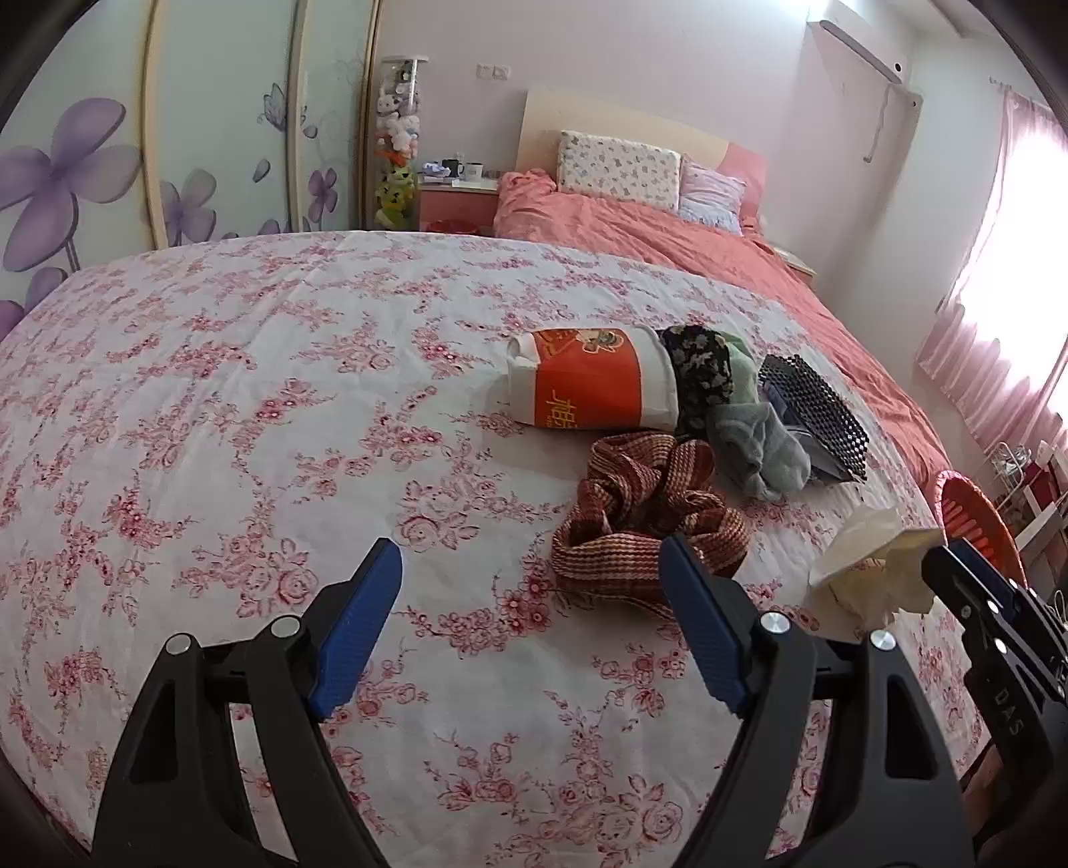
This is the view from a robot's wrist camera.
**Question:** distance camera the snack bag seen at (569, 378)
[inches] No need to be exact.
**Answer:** 8 inches from the camera.

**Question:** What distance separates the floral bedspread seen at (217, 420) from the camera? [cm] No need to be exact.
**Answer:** About 18 centimetres from the camera.

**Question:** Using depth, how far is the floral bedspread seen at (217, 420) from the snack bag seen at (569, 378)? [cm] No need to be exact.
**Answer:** They're about 20 centimetres apart.

